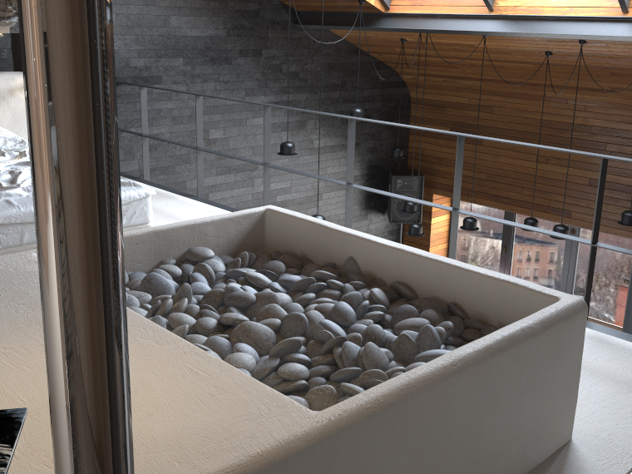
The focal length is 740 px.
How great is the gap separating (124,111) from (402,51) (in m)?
3.27

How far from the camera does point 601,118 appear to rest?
844cm

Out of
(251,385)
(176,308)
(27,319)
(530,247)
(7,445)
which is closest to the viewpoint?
(7,445)

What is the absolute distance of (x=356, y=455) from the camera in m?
1.91

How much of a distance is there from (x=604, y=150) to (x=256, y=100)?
412 cm

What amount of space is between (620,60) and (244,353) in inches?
229

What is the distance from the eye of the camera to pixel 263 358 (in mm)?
2613

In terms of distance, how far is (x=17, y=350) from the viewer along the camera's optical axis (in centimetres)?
220

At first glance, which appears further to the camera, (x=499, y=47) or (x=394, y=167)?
(x=394, y=167)

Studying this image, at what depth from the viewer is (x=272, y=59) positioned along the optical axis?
8.62 metres

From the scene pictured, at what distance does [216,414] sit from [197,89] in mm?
6563

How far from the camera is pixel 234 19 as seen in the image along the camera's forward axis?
8.14 m

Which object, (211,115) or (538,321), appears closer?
(538,321)

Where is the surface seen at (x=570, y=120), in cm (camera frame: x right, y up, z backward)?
(306, 139, -874)

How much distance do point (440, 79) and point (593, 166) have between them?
7.65 ft

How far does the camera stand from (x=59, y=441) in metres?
0.22

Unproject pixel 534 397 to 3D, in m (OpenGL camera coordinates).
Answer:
(0.75, -0.56, -2.53)

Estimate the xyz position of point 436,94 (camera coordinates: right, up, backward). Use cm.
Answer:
(167, 196, -1007)

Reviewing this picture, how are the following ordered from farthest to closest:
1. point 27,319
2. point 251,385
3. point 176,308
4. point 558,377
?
point 176,308
point 558,377
point 27,319
point 251,385

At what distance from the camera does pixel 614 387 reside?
3268 millimetres

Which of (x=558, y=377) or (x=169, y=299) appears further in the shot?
(x=169, y=299)

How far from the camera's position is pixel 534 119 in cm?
910

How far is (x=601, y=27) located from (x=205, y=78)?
13.5ft
